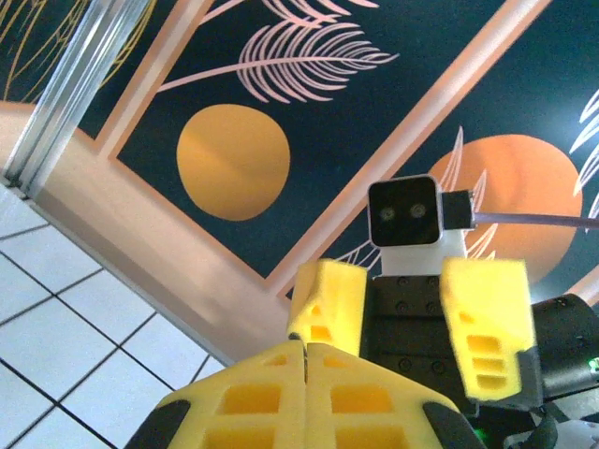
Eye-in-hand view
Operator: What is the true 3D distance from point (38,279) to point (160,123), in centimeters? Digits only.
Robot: 27.3
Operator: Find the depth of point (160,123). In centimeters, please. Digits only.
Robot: 56.5
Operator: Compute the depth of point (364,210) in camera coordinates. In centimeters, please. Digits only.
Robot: 55.6
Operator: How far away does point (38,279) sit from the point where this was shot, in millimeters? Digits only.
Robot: 452
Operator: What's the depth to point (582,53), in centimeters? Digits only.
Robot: 46.4
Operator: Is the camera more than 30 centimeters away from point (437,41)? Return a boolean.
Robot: true
